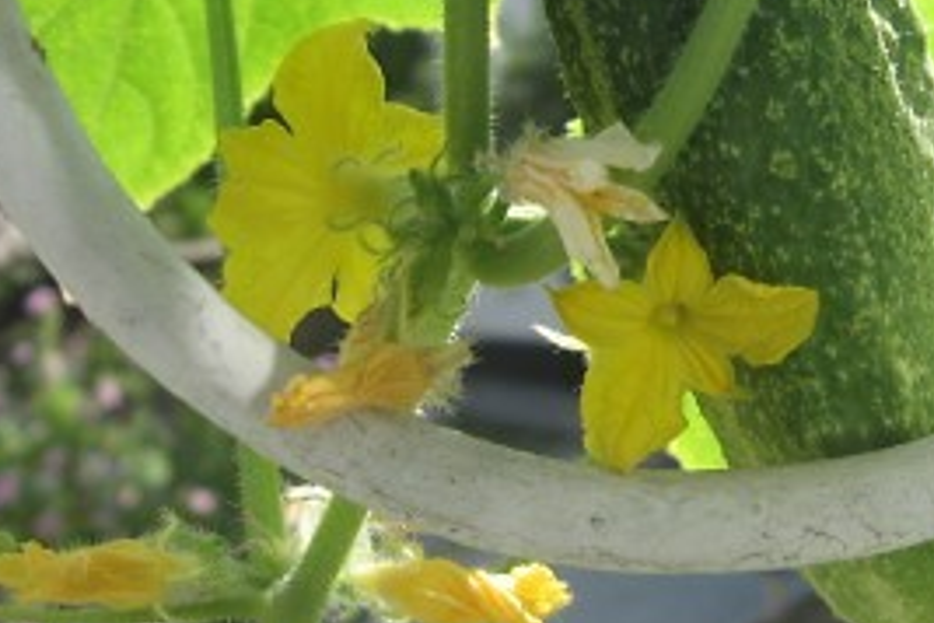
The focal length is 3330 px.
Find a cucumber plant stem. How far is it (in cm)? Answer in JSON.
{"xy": [222, 120], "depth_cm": 46.4}
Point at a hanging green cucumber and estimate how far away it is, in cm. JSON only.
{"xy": [806, 75], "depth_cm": 40.2}
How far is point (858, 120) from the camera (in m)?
0.407
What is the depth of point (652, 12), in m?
0.396
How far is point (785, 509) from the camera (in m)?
0.358
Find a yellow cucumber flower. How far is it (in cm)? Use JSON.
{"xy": [316, 183], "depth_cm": 38.8}
